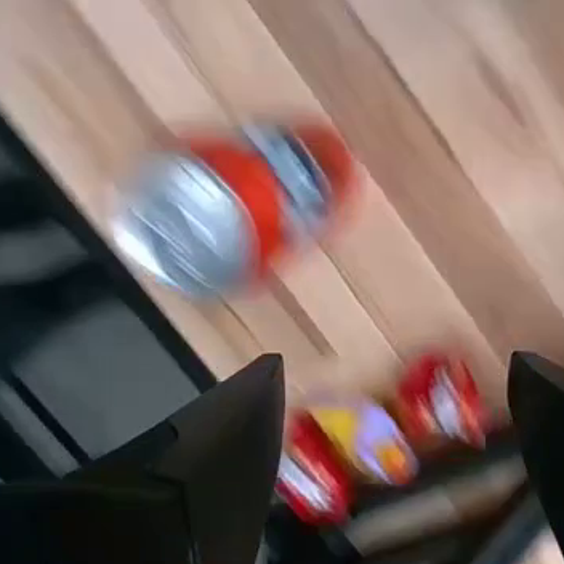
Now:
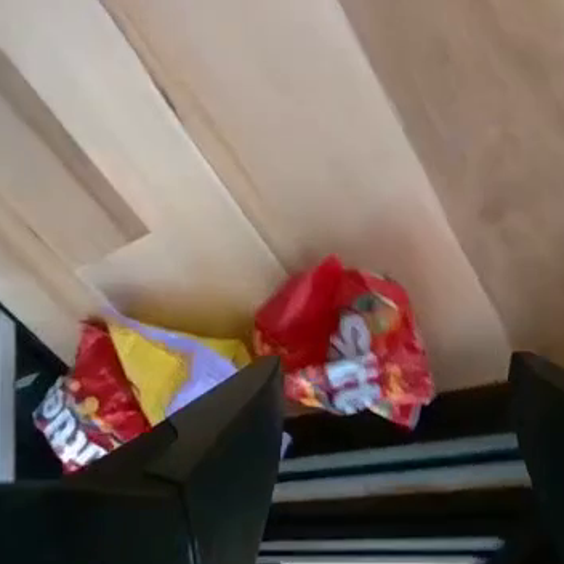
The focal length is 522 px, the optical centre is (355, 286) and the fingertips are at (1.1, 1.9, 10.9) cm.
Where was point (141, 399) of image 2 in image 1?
[336, 451]
